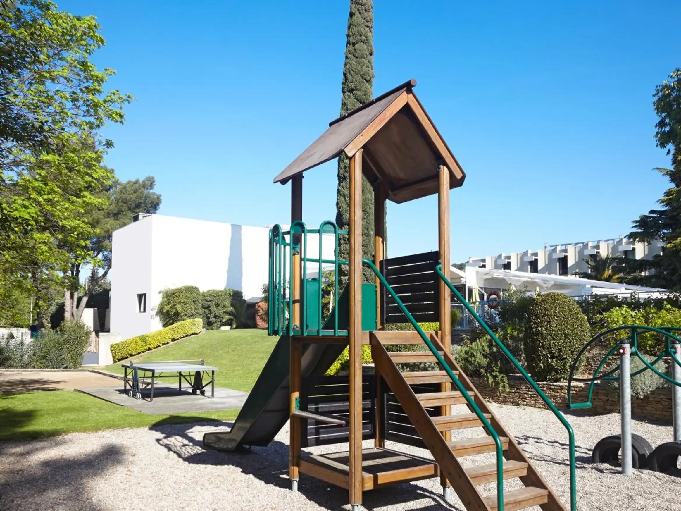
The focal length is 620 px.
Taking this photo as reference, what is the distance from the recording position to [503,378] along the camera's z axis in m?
13.4

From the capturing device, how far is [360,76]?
2147 centimetres

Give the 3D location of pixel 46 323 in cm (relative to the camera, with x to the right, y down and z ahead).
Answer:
(-1742, 401, 3721)

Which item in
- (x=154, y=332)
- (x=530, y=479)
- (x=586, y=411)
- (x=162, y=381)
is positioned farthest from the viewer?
(x=154, y=332)

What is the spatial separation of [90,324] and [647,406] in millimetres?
42375

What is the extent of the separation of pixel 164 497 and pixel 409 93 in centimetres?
490

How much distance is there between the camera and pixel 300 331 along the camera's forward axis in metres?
6.52

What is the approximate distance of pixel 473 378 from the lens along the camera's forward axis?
14.3m

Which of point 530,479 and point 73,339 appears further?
point 73,339

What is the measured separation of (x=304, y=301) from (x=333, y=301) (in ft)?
1.56

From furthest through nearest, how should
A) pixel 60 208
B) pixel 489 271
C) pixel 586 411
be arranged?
pixel 489 271 → pixel 60 208 → pixel 586 411

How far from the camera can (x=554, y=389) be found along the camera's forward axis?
1231 cm

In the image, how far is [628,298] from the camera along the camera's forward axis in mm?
16647

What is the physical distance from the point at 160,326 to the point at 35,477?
86.3 ft

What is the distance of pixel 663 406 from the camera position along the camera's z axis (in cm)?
1057

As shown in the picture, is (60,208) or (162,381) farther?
(162,381)

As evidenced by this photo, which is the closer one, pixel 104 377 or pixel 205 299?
pixel 104 377

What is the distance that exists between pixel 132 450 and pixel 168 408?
13.7ft

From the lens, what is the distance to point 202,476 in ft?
23.9

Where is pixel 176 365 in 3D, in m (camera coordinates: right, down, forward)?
(-4.01, 2.68, 15.22)

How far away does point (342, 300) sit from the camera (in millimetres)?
6955

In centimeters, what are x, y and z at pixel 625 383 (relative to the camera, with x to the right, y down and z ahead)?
(333, 150, 710)

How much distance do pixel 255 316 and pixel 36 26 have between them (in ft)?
70.0
